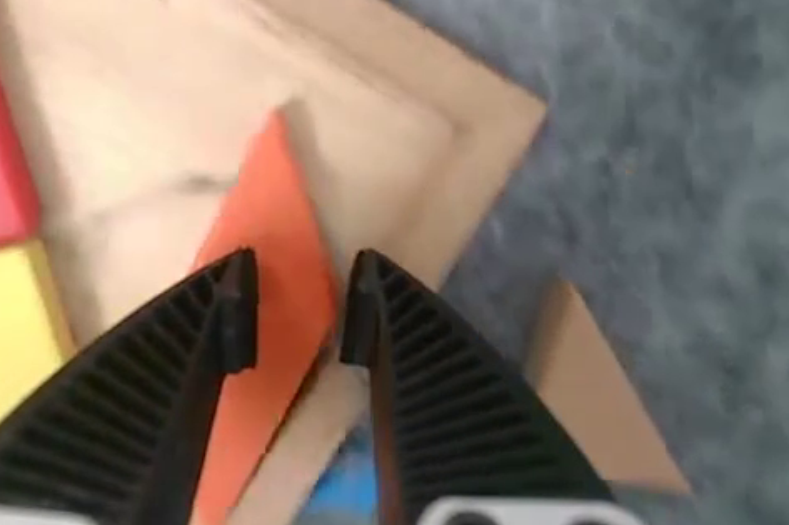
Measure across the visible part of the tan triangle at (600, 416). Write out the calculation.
True span ≈ 3.6 cm
Opposite edges: (540, 313), (641, 486)
Span in pixels = √((641 − 540)² + (486 − 313)²) = 200 px
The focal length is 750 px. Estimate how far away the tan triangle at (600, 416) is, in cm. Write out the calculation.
Distance = focal length × true span / span in pixels = 750 × 3.6 / 200 = 13.5 cm
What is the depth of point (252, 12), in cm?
12.4
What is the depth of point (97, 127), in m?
0.126
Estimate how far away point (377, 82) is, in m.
0.126
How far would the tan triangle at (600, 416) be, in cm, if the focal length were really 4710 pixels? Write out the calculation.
Distance = focal length × true span / span in pixels = 4710 × 3.6 / 200 = 84.8 cm
